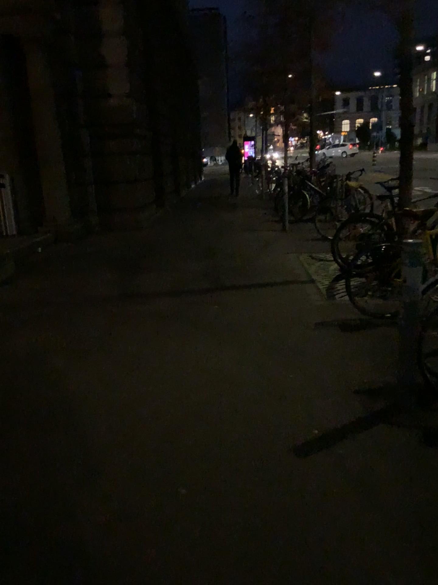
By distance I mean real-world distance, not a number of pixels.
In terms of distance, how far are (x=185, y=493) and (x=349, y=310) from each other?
2.77 meters

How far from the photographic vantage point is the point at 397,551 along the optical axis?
1.78 metres

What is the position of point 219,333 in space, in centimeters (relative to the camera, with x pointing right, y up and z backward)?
(1, -38, -389)

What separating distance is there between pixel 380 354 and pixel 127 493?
2.14 metres

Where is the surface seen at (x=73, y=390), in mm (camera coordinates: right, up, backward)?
(-909, -655, -3027)

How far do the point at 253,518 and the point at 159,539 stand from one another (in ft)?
1.24

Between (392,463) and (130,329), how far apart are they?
2.39 meters

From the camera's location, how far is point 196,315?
4309 mm

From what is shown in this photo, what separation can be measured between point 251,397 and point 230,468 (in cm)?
68

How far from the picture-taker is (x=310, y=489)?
2.10 metres

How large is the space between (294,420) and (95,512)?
115cm

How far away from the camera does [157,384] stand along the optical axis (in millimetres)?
3080

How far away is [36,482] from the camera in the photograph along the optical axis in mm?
2186

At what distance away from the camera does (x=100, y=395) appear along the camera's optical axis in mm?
2959

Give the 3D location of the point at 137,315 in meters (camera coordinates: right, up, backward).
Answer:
(-0.73, -0.26, -4.34)

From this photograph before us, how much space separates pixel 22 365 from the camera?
11.1ft

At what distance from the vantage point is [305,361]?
133 inches

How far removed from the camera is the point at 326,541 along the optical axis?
182cm
